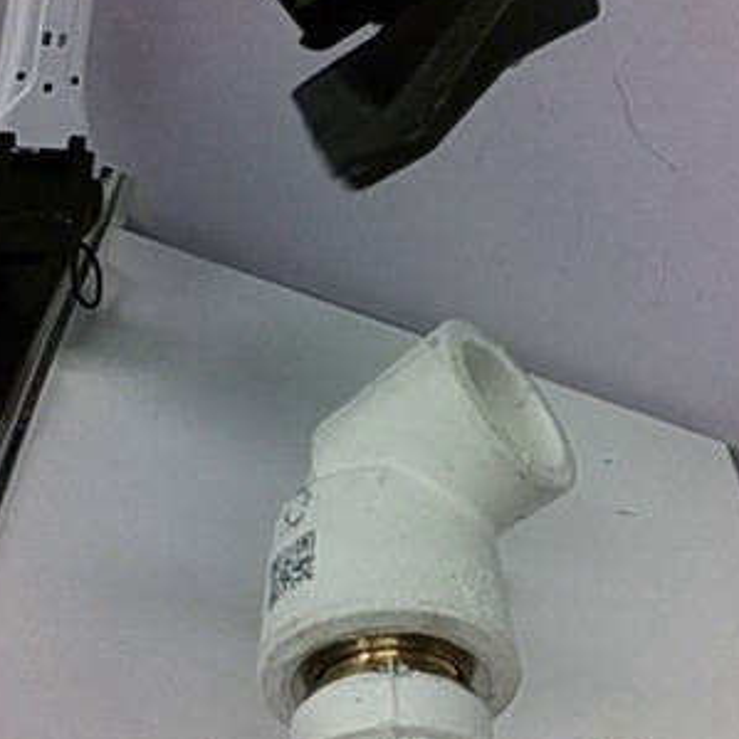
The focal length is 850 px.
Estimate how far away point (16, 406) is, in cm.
52.6
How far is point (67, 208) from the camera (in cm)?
49.0
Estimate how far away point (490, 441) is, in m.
0.129
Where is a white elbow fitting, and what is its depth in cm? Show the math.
Location: (451, 448)
Opposite edges: (277, 526), (506, 587)
Span in the image = √((506 - 277)² + (587 - 526)²) = 237 px
Real span ≈ 3.5 cm
Distance = focal length × real span / span in the image = 850 × 3.5 / 237 = 12.6 cm
